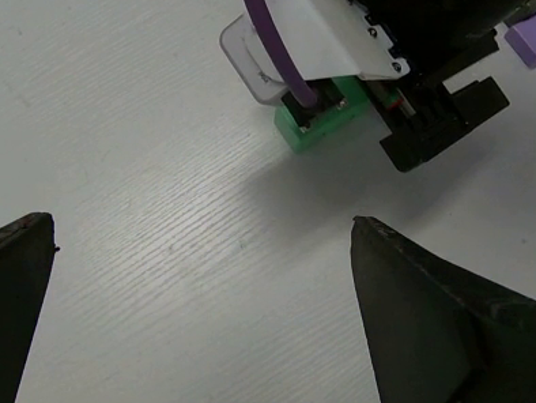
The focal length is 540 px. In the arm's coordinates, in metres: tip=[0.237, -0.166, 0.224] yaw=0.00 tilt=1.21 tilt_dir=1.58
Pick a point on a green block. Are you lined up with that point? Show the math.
Green block: at (302, 140)
Going straight down, the gripper lands at: (219, 297)
Offset right in the image ~ 0.057 m
Offset up in the image ~ 0.099 m
Image right, in the arm's axes = (cos(yaw), sin(yaw)) = (cos(0.00), sin(0.00)) = (1.000, 0.000)
Image up, in the arm's axes = (-sin(yaw), cos(yaw)) = (0.000, 1.000)
Move = offset right * image right + offset up * image up = 0.057 * (1.000, 0.000) + 0.099 * (0.000, 1.000) = (0.057, 0.099) m
Goal = tip + move = (0.237, -0.166) + (0.057, 0.099) = (0.294, -0.067) m
Distance to move = sqrt(0.057**2 + 0.099**2) = 0.114 m
Lined up (within 0.02 m)? 0.114 >= 0.02, so no
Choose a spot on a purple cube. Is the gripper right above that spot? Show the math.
Purple cube: at (535, 38)
Going straight down, the gripper lands at: (219, 297)
Offset right in the image ~ 0.227 m
Offset up in the image ~ 0.177 m
Image right, in the arm's axes = (cos(yaw), sin(yaw)) = (cos(0.00), sin(0.00)) = (1.000, 0.000)
Image up, in the arm's axes = (-sin(yaw), cos(yaw)) = (0.000, 1.000)
Move = offset right * image right + offset up * image up = 0.227 * (1.000, 0.000) + 0.177 * (0.000, 1.000) = (0.227, 0.177) m
Goal = tip + move = (0.237, -0.166) + (0.227, 0.177) = (0.464, 0.011) m
Distance to move = sqrt(0.227**2 + 0.177**2) = 0.288 m
Lined up (within 0.02 m)? 0.288 >= 0.02, so no
